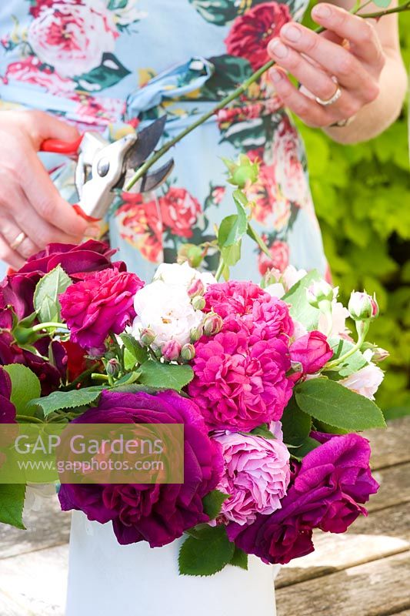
Query: Measure longest side of the green leaf located at (338,405). Report lengths in centimetres. Leave out the unit.
Result: 6.2
Query: Is the breadth of the pink rose located at (252,476) smaller than 9 cm? True or false?
Result: True.
Query: Could a parallel gripper set to 3 cm close around the pruning shears located at (110,165)? True or false?
Result: False.
Query: Quick one: is the deep purple rose located at (151,500) under 4.4 cm wide? True or false?
Result: False.
Query: Which of these two is further from the camera: the pruning shears located at (110,165), the green leaf located at (338,405)?
Result: pruning shears
Query: How far is the deep purple rose located at (151,500) from me, looking through this camera in centimetres? Leave out the unit.
Result: 85.3
